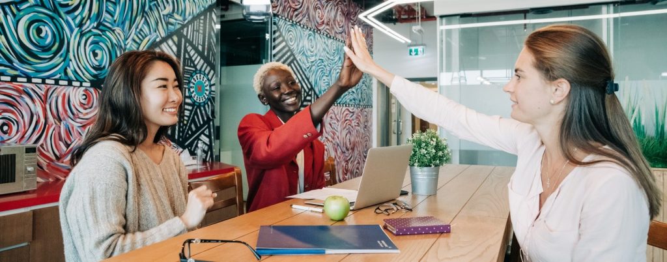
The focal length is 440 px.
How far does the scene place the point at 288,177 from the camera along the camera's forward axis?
259 centimetres

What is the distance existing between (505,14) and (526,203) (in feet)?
14.8

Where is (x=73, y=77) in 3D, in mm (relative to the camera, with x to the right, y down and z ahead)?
(-1727, -357, 2896)

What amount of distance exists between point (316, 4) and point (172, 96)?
4.88 m

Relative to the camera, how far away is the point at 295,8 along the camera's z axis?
5.70 meters

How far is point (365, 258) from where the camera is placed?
1158mm

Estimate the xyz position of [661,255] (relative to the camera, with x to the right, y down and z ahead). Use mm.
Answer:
(2920, 1105, 3877)

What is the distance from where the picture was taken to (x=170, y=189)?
1.76 metres

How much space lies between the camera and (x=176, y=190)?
5.87 ft

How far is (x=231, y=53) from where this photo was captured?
5.83 meters

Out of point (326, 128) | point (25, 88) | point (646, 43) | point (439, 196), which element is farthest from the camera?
point (326, 128)

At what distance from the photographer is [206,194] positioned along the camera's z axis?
156cm

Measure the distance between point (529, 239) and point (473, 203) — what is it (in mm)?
548

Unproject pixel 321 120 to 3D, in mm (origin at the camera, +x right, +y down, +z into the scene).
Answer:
(-64, -54, 2314)

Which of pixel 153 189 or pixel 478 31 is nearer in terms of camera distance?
pixel 153 189

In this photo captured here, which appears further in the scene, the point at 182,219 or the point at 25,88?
the point at 25,88

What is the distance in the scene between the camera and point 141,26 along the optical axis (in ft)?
11.3

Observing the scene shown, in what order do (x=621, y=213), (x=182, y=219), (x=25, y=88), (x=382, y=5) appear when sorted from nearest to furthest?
(x=621, y=213), (x=182, y=219), (x=25, y=88), (x=382, y=5)

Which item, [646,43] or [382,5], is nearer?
[382,5]

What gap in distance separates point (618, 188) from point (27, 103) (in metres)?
3.01

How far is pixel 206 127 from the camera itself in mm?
4219

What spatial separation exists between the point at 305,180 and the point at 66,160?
1.60m

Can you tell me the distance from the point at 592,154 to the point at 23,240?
8.16 ft
